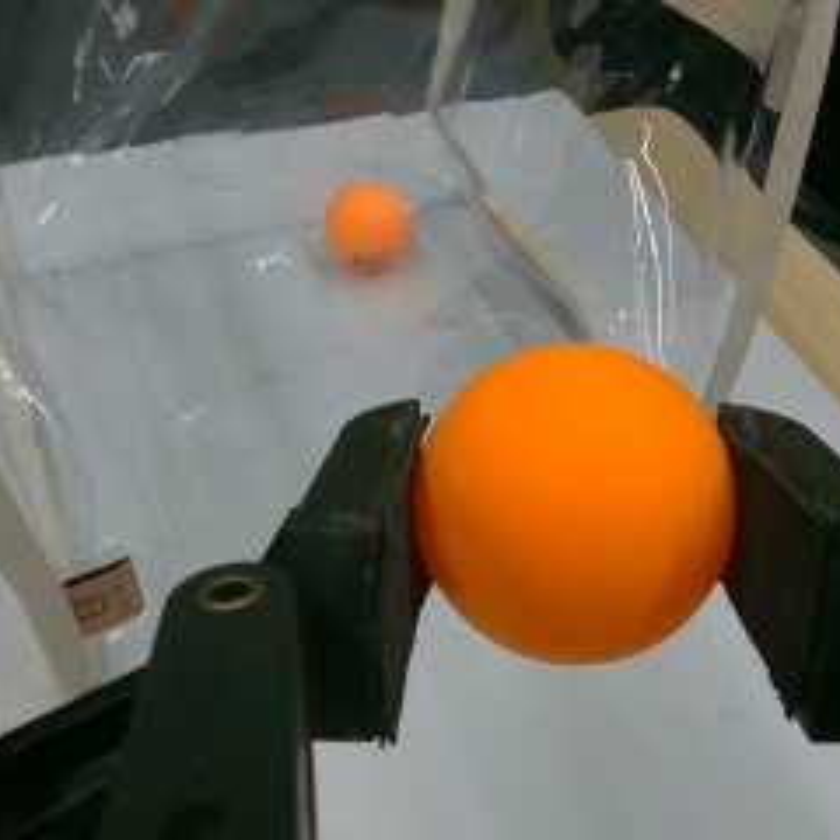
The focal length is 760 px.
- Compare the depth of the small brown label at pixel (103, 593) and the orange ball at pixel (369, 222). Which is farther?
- Between the orange ball at pixel (369, 222) and the small brown label at pixel (103, 593), the one that lies farther from the camera is the orange ball.
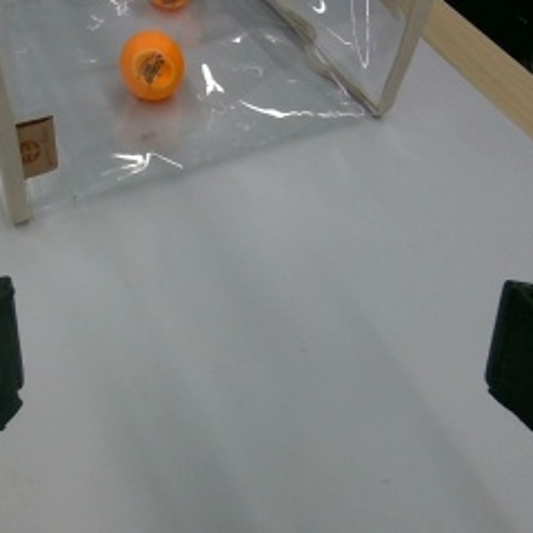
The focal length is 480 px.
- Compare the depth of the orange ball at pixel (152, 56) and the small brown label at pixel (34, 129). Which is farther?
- Between the small brown label at pixel (34, 129) and the orange ball at pixel (152, 56), the one that lies farther from the camera is the orange ball.
